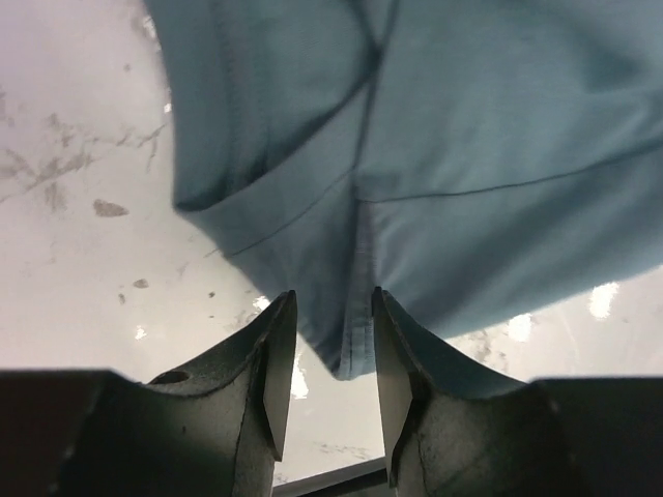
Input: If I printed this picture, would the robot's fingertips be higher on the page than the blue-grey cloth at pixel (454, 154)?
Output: No.
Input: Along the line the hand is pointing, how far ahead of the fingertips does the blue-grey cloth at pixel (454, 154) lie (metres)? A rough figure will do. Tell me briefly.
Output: About 0.04 m along the axis.
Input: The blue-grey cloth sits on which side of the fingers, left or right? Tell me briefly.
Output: Should be right.
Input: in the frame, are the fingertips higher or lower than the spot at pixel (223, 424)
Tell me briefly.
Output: The fingertips are higher in the frame.
